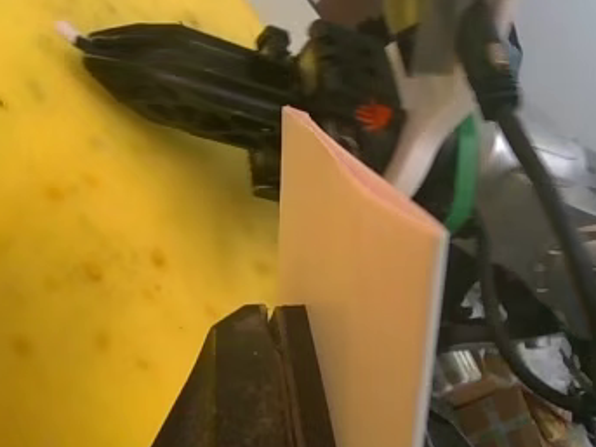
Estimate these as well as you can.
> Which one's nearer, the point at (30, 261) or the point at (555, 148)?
Closer: the point at (30, 261)
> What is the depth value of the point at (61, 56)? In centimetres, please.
22.5 centimetres.
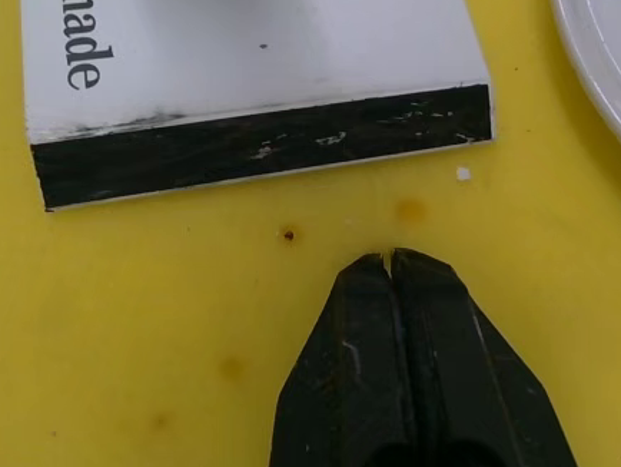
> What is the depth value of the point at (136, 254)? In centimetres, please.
10.2 centimetres.
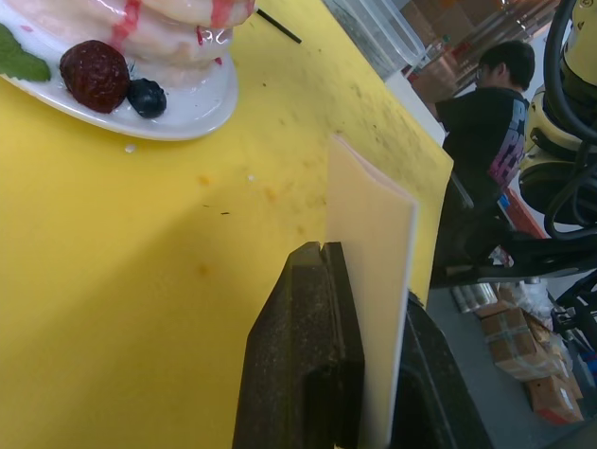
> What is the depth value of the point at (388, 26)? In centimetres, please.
41.7 centimetres.
